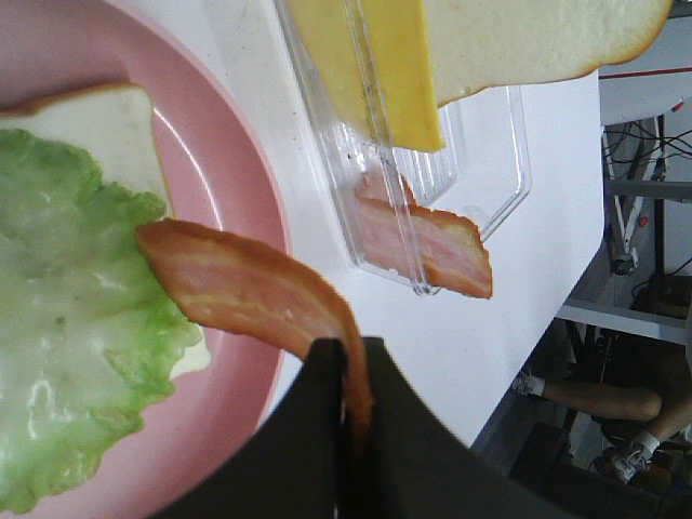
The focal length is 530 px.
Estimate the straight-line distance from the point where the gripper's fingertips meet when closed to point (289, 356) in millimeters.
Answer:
164

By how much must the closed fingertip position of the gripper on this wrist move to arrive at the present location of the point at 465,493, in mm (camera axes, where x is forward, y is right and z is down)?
(-58, 14, -1)

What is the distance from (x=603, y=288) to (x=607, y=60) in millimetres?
3289

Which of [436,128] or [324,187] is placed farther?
[324,187]

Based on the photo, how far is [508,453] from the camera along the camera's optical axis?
2.268 metres

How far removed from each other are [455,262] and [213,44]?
0.143 metres

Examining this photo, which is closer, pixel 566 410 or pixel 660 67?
pixel 660 67

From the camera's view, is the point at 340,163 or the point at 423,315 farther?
the point at 423,315

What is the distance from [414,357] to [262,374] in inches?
6.59

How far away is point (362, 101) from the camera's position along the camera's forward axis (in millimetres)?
240

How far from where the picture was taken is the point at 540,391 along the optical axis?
2.189 meters

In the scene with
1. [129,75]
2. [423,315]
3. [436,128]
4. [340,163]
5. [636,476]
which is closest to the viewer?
[129,75]

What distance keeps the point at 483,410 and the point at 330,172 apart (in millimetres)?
287

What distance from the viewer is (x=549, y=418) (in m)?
2.582

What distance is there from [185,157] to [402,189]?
0.325 feet

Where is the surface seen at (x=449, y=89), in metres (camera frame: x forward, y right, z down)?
(0.321, 0.063, -0.088)

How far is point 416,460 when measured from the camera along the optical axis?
7.2 centimetres

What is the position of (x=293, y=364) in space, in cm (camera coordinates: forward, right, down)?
(28.2, -2.7, 6.8)

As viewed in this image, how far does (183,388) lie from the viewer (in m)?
0.223

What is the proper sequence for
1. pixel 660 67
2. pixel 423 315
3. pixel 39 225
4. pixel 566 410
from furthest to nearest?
pixel 566 410 > pixel 660 67 > pixel 423 315 > pixel 39 225

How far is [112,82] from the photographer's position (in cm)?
18.1

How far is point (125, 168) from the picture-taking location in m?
0.178

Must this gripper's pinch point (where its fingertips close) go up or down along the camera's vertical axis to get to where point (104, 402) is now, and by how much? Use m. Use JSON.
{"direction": "down", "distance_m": 0.023}

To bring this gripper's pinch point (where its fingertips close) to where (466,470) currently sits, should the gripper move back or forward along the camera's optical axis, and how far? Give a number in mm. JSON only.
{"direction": "back", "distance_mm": 52}

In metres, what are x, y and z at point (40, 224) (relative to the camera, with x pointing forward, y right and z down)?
(0.155, -0.088, -0.003)

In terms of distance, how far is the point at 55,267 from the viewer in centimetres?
16.0

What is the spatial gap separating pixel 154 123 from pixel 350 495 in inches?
5.97
